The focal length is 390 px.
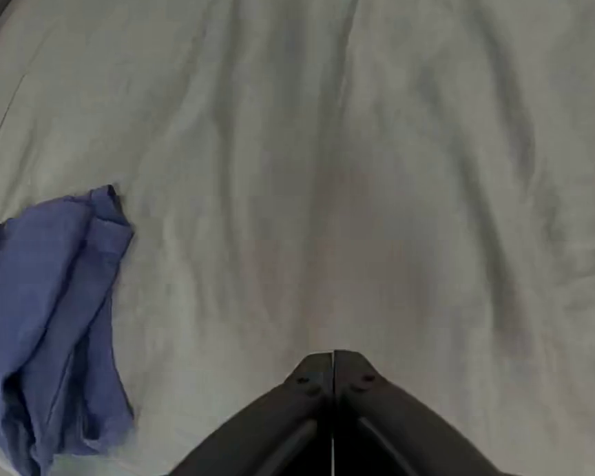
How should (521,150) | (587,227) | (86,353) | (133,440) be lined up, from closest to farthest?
(587,227)
(521,150)
(133,440)
(86,353)

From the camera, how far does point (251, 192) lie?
0.674ft

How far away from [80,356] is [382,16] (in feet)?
0.917

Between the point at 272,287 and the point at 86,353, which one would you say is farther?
the point at 86,353

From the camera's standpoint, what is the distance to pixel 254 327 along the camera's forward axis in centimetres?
18.2

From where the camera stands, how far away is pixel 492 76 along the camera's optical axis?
170 mm

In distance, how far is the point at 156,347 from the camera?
0.202m

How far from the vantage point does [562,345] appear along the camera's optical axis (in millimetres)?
127

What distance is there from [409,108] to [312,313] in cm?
11.0

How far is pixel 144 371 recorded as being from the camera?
0.659ft

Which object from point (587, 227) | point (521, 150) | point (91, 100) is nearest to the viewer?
point (587, 227)

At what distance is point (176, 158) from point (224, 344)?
0.121 m

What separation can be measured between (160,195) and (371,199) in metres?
0.131

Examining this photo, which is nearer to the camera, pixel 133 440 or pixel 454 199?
pixel 454 199

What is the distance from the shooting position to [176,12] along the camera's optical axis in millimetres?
302

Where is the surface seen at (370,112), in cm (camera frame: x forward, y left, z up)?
(19.1, -3.7, 6.4)

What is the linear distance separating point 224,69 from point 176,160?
0.232 feet

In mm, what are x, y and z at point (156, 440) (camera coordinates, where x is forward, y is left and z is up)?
(187, 76, -110)

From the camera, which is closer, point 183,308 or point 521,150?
point 521,150

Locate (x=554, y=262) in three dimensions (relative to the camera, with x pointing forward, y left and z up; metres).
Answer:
(0.137, -0.104, -0.012)

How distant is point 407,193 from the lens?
0.562ft

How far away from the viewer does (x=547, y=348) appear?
0.425ft

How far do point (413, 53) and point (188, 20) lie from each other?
202mm
